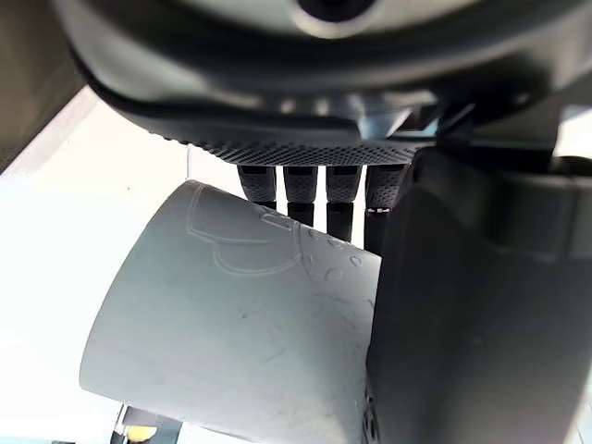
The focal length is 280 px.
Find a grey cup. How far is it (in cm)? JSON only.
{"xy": [241, 324], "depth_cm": 6.6}
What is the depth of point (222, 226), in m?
0.075
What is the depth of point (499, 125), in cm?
4.3
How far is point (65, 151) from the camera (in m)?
0.208
